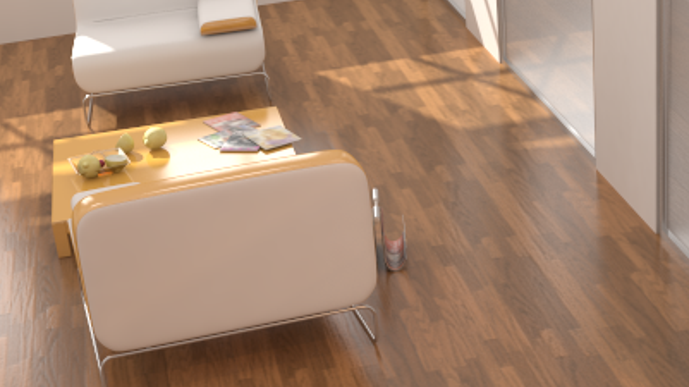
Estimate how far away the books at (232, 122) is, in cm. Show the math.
Edges: (207, 126), (257, 121)
Real size ≈ 22.2 cm
Apparent size = √((257 − 207)² + (126 − 121)²) = 50 px
Focal length ≈ 1520 px
Depth = focal length × real size / apparent size = 1520 × 22.2 / 50 = 674.9 cm
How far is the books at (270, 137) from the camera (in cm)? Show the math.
Edges: (240, 131), (299, 137)
Real size ≈ 24.8 cm
Apparent size = √((299 − 240)² + (137 − 131)²) = 59 px
Depth = focal length × real size / apparent size = 1520 × 24.8 / 59 = 638.9 cm
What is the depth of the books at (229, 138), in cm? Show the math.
Edges: (199, 141), (256, 141)
Real size ≈ 24.5 cm
Apparent size = 256 − 199 = 57 px
Depth = focal length × real size / apparent size = 1520 × 24.5 / 57 = 653.3 cm
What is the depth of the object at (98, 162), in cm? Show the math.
Edges: (73, 168), (128, 156)
Real size ≈ 23.0 cm
Apparent size = √((128 − 73)² + (168 − 156)²) = 56 px
Depth = focal length × real size / apparent size = 1520 × 23.0 / 56 = 624.3 cm
